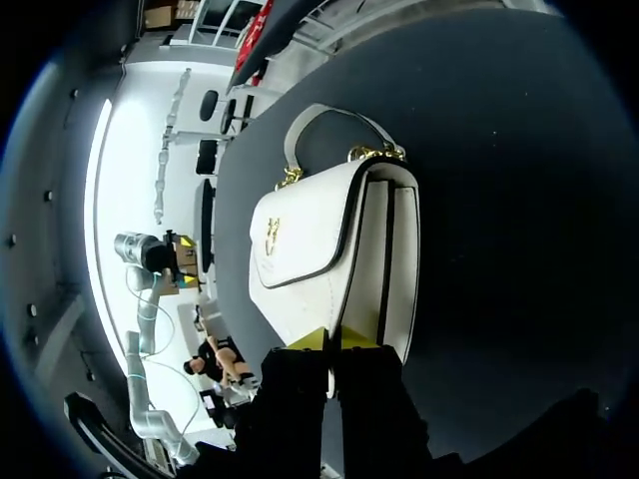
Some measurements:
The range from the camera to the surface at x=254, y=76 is 2.44 m.
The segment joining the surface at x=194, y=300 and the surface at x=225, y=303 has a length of 2.60 m.
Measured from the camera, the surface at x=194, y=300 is 2.61 m away.
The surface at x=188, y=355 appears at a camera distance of 2.62 m.
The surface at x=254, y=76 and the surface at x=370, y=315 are 3.89 m apart.
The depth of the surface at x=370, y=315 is 0.12 m.
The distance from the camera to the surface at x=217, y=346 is 2.25 m.
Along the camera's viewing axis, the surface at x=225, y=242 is 0.61 m out.
